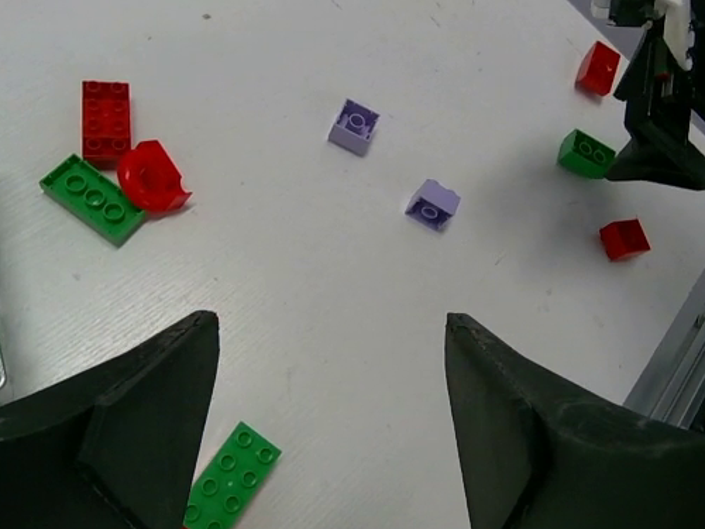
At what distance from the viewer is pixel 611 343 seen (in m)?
0.479

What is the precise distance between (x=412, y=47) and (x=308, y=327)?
305mm

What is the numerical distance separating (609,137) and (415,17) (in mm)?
238

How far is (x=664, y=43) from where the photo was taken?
338mm

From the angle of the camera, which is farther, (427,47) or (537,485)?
(427,47)

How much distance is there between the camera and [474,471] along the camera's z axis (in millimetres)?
114

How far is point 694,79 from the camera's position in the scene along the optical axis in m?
0.344

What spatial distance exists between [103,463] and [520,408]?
0.206 ft

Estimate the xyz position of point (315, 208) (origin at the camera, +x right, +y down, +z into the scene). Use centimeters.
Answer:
(-2.9, -4.4, 43.6)

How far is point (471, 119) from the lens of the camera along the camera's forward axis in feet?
1.721

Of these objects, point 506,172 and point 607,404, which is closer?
point 607,404

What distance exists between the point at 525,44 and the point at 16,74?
48.3 cm

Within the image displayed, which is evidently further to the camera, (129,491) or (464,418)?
(464,418)

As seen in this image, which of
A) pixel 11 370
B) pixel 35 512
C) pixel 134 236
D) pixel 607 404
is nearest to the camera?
pixel 35 512

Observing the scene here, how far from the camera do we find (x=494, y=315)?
45.2 cm

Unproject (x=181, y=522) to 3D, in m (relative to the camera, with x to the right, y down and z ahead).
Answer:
(-0.037, 0.056, 0.119)

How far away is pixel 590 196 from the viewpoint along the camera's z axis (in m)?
0.537

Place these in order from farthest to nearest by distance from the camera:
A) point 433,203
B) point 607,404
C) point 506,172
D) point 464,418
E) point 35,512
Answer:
point 506,172, point 433,203, point 464,418, point 607,404, point 35,512

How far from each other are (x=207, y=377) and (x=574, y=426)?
9.4 cm

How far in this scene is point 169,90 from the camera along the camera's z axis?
434 mm

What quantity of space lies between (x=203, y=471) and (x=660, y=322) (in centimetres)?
41.9

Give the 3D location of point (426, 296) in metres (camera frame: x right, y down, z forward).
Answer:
(0.058, 0.026, 0.438)

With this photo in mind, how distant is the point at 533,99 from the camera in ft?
1.846
